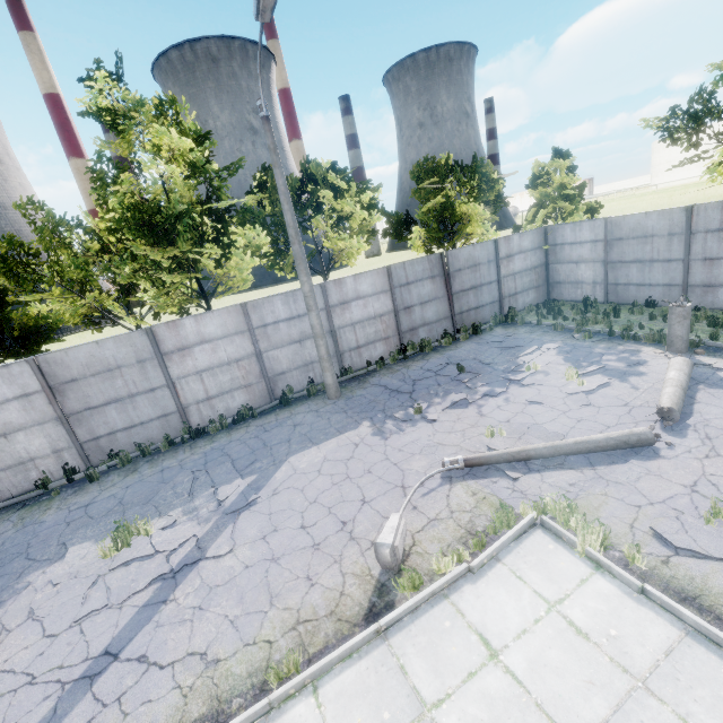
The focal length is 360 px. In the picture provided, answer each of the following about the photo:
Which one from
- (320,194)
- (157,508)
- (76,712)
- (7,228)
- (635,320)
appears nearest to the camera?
(76,712)

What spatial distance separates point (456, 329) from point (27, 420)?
15.4 metres

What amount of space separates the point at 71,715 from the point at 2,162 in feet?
287

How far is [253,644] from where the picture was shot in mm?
4992

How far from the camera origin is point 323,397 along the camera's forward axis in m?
12.8

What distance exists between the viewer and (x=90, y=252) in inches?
669

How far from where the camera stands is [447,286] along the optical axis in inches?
629

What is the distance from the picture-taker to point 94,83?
10.6 metres

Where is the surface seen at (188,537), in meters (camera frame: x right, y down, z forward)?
(-3.48, 3.53, 7.26)

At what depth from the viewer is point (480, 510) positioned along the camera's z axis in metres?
6.44

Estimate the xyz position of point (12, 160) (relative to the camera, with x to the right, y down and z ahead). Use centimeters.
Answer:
(-6046, -3479, 6272)

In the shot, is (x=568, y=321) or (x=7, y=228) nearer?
(x=568, y=321)

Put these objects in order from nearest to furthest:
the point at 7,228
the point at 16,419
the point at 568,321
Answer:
the point at 16,419
the point at 568,321
the point at 7,228

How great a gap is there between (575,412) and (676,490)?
287 cm

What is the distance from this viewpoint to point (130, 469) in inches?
418

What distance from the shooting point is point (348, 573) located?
227 inches

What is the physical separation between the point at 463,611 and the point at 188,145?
13595 mm

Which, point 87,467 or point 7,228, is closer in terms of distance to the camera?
point 87,467

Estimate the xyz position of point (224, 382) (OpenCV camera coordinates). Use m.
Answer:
(-4.70, 0.71, 12.37)

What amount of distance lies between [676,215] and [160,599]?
1880 cm

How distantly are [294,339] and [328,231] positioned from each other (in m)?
7.90

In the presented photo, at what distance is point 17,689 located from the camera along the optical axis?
5.06 m

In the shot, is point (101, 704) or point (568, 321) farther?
point (568, 321)
